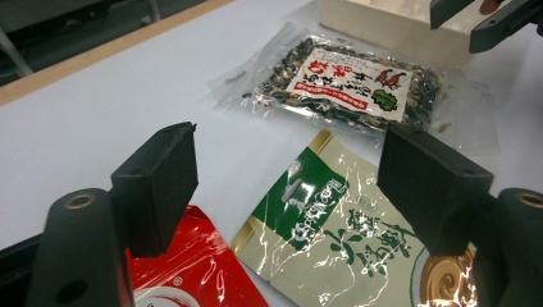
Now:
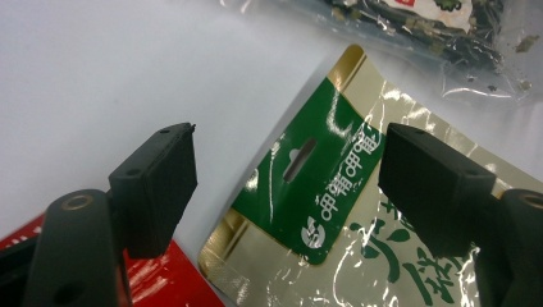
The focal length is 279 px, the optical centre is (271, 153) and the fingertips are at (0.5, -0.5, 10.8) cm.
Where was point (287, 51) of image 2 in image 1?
[289, 136]
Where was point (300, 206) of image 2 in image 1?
[291, 216]
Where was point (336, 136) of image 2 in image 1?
[315, 178]
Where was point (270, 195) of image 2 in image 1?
[274, 208]
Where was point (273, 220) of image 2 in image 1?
[275, 222]
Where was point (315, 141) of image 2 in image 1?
[302, 181]
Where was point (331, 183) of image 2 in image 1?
[312, 205]
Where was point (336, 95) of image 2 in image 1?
[314, 156]
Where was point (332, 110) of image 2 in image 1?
[311, 164]
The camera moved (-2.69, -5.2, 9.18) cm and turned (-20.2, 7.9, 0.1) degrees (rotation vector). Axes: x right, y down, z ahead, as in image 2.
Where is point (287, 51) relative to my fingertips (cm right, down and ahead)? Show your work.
Same point in image 1: (289, 136)
Lens distortion: small
With the camera's turn undone = (289, 136) rotated by (20.2, -7.9, -0.1) degrees = (250, 30)
Shift in x = 250 − 287 = -37 px
Pixels from centre = 250 − 271 = -21 px
Depth = (focal length × move right − pixels from centre × move ahead) ÷ shift = (279 × (-2.69) − (-21) × 9.18) ÷ (-37) = (-750.51 − (-192.78)) ÷ (-37) = -557.73 ÷ (-37) = 15.1 cm
Right of the camera = (x − centre x) × depth ÷ focal length = (287 − 271) × 15.1 ÷ 279 = 0.9 cm
Down from the camera = (y − centre y) × depth ÷ focal length = (51 − 153) × 15.1 ÷ 279 = -5.5 cm
From the fingertips = (right, down, depth) − fingertips = (0.9, -5.5, 15.1) − (0.5, -0.5, 10.8) = (0.4, -5.0, 4.3) cm
Would closing now pinch that exact spot? no
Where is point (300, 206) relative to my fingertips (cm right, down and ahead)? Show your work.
Same point in image 1: (291, 216)
Lens distortion: small
With the camera's turn undone = (291, 216) rotated by (20.2, -7.9, -0.1) degrees = (252, 116)
Shift in y = 116 − 206 = -90 px
Pixels from centre = 116 − 153 = -37 px
Depth = (focal length × move down − pixels from centre × move ahead) ÷ shift = (279 × (-5.2) − (-37) × 9.18) ÷ (-90) = (-1450.8 − (-339.66)) ÷ (-90) = -1111.14 ÷ (-90) = 12.3 cm
Right of the camera = (x − centre x) × depth ÷ focal length = (300 − 271) × 12.3 ÷ 279 = 1.3 cm
Down from the camera = (y − centre y) × depth ÷ focal length = (206 − 153) × 12.3 ÷ 279 = 2.3 cm
From the fingertips = (right, down, depth) − fingertips = (1.3, 2.3, 12.3) − (0.5, -0.5, 10.8) = (0.8, 2.8, 1.5) cm
Would closing now pinch that exact spot? no
